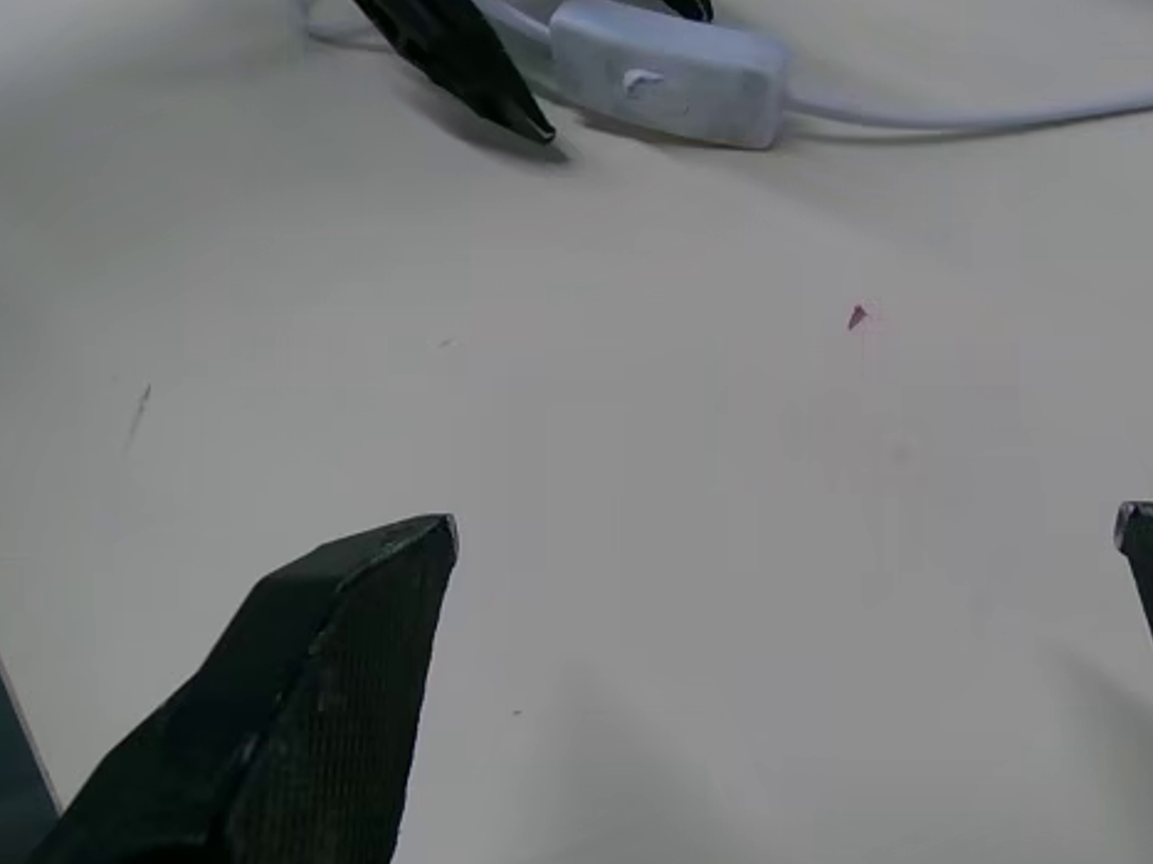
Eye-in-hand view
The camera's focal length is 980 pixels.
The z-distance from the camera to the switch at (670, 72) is 24.4 centimeters.
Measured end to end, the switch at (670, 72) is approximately 6.3 centimeters.
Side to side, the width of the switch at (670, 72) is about 2.8 centimeters.
